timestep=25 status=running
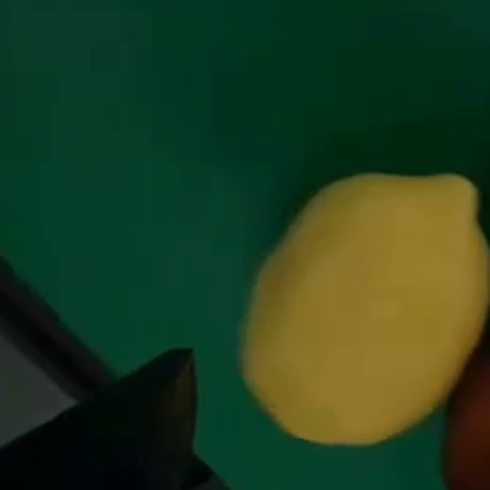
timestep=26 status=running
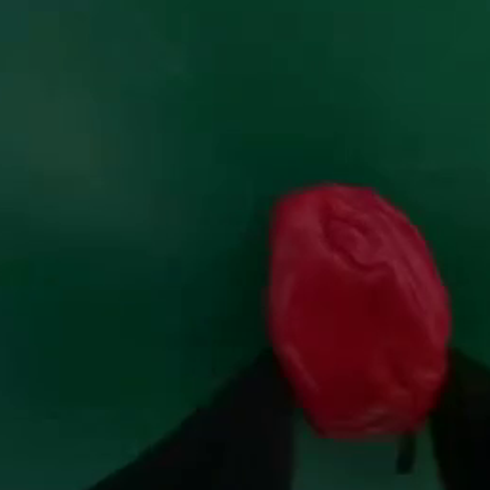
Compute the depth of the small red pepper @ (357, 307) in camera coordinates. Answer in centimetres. 9 cm.
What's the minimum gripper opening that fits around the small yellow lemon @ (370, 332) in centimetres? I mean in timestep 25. 5 cm.
